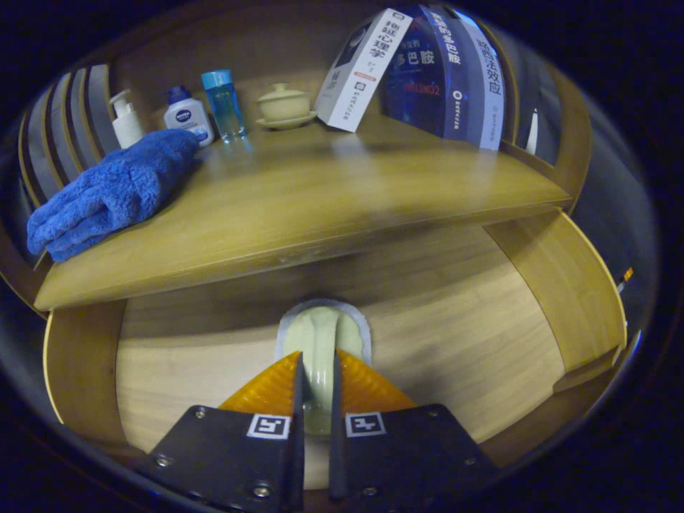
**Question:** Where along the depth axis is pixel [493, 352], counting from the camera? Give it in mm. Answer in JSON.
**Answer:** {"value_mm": 158}

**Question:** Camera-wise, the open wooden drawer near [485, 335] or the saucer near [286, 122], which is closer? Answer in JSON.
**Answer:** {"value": "open wooden drawer"}

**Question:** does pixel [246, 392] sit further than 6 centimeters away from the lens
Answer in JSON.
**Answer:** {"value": true}

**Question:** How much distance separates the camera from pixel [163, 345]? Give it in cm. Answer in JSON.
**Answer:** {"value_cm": 16.7}

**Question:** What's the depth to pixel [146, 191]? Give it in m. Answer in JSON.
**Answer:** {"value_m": 0.108}

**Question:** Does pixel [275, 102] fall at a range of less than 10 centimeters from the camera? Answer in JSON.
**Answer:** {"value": false}

